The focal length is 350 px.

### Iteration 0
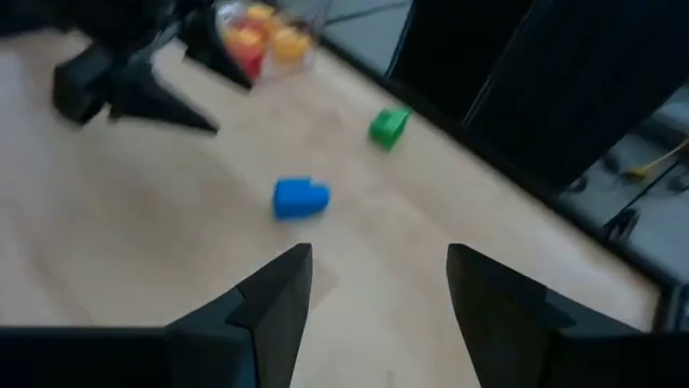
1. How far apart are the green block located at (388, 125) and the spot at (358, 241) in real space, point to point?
178 mm
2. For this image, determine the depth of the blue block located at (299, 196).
373 mm
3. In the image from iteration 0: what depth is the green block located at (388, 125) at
481 mm
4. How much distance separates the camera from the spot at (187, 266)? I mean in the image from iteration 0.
332 mm

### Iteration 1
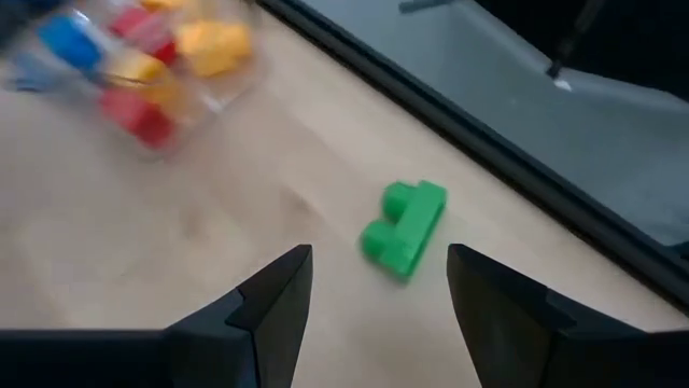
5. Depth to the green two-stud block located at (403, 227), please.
225 mm
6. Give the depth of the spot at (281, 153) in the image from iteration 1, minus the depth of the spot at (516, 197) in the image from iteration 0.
-204 mm
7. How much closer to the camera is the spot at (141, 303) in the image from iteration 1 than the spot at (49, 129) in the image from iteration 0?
137 mm
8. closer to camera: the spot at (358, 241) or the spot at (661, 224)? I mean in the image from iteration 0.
The spot at (358, 241)
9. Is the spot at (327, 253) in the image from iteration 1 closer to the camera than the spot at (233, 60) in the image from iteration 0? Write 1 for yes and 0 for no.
1
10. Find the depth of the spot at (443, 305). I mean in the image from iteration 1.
236 mm
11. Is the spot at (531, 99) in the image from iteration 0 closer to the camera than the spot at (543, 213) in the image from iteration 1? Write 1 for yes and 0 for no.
0
